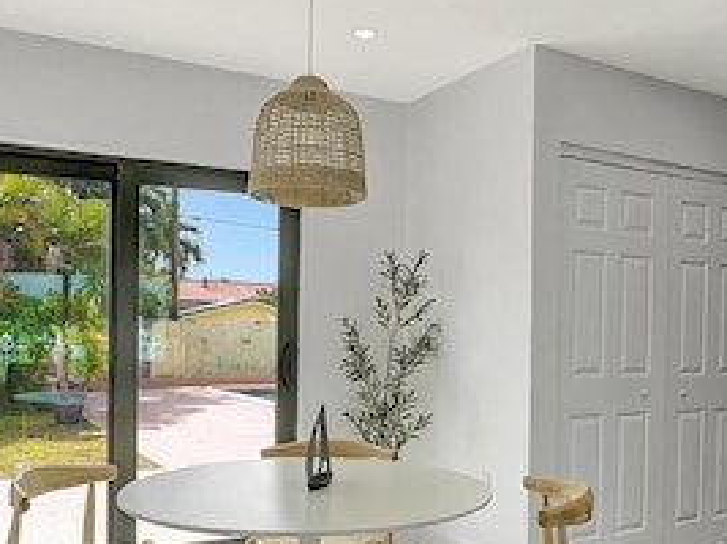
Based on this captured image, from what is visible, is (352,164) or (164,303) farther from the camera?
(164,303)

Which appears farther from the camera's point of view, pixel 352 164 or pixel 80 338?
pixel 80 338

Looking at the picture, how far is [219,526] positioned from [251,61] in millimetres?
2748

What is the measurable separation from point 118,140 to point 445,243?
171cm

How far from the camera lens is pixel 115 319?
12.9ft

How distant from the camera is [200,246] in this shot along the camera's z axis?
4196 mm

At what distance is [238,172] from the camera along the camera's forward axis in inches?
168

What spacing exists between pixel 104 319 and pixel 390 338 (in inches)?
59.6

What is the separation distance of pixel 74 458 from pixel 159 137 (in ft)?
5.26

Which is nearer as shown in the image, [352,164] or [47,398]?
[352,164]

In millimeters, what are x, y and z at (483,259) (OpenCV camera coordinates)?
(603, -51, 4020)

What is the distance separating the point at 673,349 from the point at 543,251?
1026mm

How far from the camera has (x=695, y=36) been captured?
11.8 feet

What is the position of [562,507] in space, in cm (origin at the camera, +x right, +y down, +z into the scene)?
(52, 62, 204)

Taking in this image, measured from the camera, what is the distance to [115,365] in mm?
3916

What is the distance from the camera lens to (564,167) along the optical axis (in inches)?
152

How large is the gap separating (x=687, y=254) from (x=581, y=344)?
2.88ft

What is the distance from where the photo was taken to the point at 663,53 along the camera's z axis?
3.81 meters

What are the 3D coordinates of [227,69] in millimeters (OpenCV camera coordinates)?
(-681, -1009, 4198)

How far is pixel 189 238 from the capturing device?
417 cm

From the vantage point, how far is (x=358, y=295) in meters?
4.47
